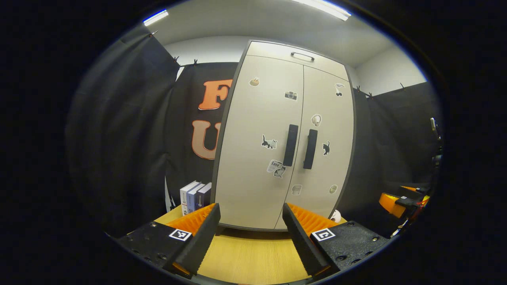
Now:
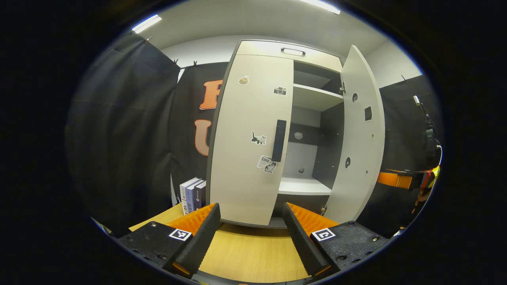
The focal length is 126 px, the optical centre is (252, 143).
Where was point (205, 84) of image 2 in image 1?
[205, 83]
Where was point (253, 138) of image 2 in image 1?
[264, 142]
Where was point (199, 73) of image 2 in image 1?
[199, 72]
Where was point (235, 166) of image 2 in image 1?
[244, 170]
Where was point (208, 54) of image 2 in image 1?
[210, 53]
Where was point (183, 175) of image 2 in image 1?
[178, 178]
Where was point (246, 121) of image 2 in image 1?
[256, 124]
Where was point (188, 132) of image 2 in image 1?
[185, 133]
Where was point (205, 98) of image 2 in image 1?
[205, 98]
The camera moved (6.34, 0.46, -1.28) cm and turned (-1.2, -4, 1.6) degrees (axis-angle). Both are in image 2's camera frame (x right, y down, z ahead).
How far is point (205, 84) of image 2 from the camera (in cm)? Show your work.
Same point in image 1: (205, 83)
Lens distortion: too large to triangulate
Depth ≈ 102.4 cm
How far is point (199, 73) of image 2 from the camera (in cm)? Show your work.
Same point in image 1: (199, 72)
Lens distortion: too large to triangulate
Depth ≈ 103.1 cm
